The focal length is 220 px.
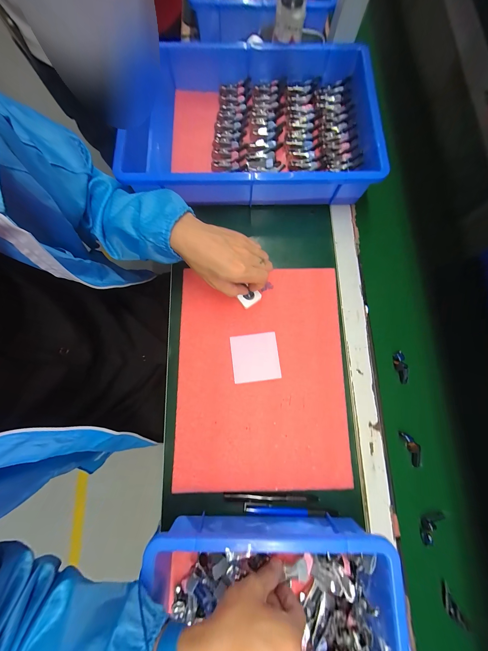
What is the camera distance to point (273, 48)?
38.3 centimetres

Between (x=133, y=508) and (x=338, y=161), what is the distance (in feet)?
4.016

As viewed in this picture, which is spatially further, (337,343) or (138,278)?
(138,278)

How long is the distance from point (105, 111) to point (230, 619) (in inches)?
30.17

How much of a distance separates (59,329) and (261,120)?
486 millimetres

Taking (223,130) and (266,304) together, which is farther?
(223,130)

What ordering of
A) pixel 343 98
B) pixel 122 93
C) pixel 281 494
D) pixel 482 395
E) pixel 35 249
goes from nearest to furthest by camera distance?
1. pixel 35 249
2. pixel 281 494
3. pixel 122 93
4. pixel 343 98
5. pixel 482 395

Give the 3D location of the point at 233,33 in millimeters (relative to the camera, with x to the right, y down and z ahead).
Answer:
(-20, -557, 429)

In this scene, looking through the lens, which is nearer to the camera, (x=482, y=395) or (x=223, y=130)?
(x=223, y=130)

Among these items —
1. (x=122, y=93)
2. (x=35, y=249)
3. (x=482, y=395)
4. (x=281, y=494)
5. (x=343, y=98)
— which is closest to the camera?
(x=35, y=249)

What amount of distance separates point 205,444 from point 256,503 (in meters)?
0.110

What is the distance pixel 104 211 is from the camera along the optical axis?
323 millimetres

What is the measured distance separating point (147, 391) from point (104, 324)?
148mm

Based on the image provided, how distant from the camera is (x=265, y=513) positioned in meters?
0.322

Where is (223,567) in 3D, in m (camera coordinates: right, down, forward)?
(-0.026, 0.314, 0.291)

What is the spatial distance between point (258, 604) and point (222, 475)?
129 mm

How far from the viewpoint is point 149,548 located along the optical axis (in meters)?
0.255

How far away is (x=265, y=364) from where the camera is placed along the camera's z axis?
1.191ft

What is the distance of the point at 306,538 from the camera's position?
10.33 inches

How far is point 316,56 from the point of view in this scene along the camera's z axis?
1.281ft

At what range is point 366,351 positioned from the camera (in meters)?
0.372

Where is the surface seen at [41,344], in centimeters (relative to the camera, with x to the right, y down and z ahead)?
(-22.8, 2.1, 25.3)

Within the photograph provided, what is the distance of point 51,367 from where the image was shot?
0.264m
